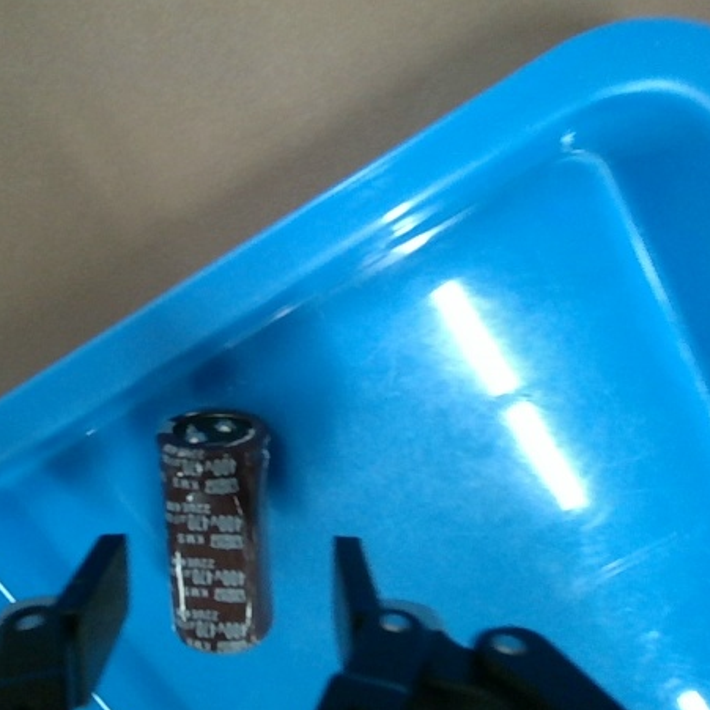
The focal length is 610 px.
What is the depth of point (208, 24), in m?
0.149
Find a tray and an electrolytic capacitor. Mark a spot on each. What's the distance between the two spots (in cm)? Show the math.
Tray: pixel (277, 274), depth: about 13.1 cm
Electrolytic capacitor: pixel (214, 509), depth: about 15.1 cm
Gap across the image: about 5.7 cm
Depth gap = 15.1 - 13.1 = 2.0 cm
Total distance = sqrt(gap across the image^2 + depth gap^2) = sqrt(5.7^2 + 2.0^2) = 6.0 cm
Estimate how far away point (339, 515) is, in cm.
18.2
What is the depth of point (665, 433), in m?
0.173
